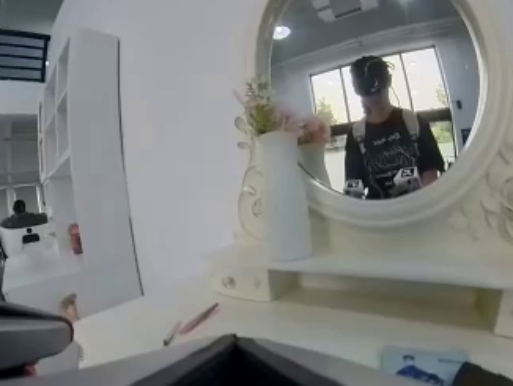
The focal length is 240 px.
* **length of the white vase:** 23 cm
